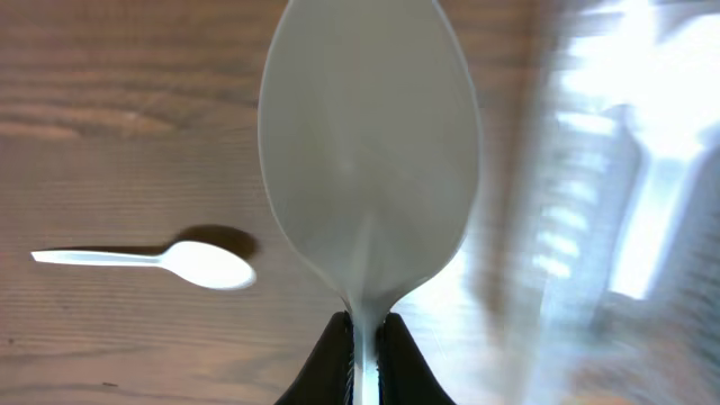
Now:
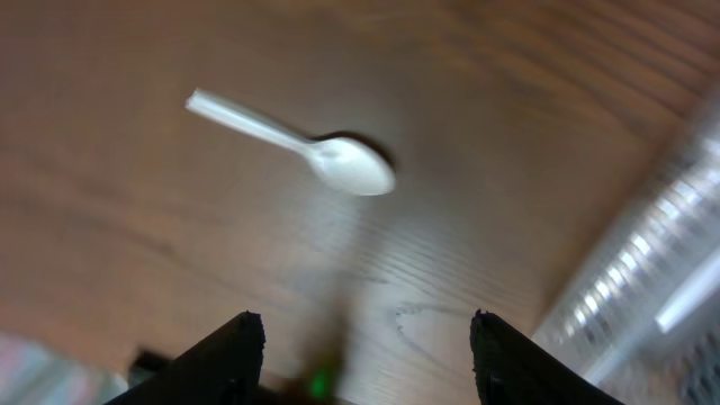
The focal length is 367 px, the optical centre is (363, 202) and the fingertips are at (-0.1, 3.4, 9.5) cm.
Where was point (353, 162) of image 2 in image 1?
[206, 264]
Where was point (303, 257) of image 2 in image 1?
[226, 353]
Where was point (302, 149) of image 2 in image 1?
[156, 263]
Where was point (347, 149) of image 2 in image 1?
[192, 254]
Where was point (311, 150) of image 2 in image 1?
[163, 261]
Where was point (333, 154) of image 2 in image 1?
[182, 260]
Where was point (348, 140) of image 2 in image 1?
[186, 242]
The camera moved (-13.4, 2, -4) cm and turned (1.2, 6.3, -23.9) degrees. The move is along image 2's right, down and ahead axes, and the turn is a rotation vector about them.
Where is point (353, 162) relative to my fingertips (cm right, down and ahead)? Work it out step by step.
In image 1: (206, 264)
Lens distortion: small
Without the rotation = (206, 264) rotated by (-1.2, -6.3, 23.9) degrees = (142, 194)
Parallax in x = 142 - 353 = -211 px
Pixels from centre = 142 - 363 = -221 px
Depth = (focal length · move right - pixels from centre · move ahead) / parallax = (367 · (-13.4) - (-221) · (-4)) / (-211) = (-4917.8 - 884) / (-211) = -5801.8 / (-211) = 27.5 cm
Right of the camera = (x - centre x) · depth / focal length = (353 - 363) · 27.5 / 367 = -0.7 cm
Down from the camera = (y - centre y) · depth / focal length = (162 - 202) · 27.5 / 367 = -3.0 cm
From the fingertips = (right, down, depth) - fingertips = (-0.7, -3.0, 27.5) - (-0.1, 3.4, 9.5) = (-0.6, -6.4, 18.0) cm
If I closed now, would that point be between the fingertips? no
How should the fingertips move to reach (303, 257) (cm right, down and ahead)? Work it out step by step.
In image 1: (226, 353)
Lens distortion: small
Without the rotation = (226, 353) rotated by (-1.2, -6.3, 23.9) degrees = (122, 289)
Parallax in x = 122 - 303 = -181 px
Pixels from centre = 122 - 363 = -241 px
Depth = (focal length · move right - pixels from centre · move ahead) / parallax = (367 · (-13.4) - (-241) · (-4)) / (-181) = (-4917.8 - 964) / (-181) = -5881.8 / (-181) = 32.5 cm
Right of the camera = (x - centre x) · depth / focal length = (303 - 363) · 32.5 / 367 = -5.3 cm
Down from the camera = (y - centre y) · depth / focal length = (257 - 202) · 32.5 / 367 = 4.9 cm
From the fingertips = (right, down, depth) - fingertips = (-5.3, 4.9, 32.5) - (-0.1, 3.4, 9.5) = (-5.2, 1.5, 23.0) cm
If I closed now, would that point be between the fingertips? no
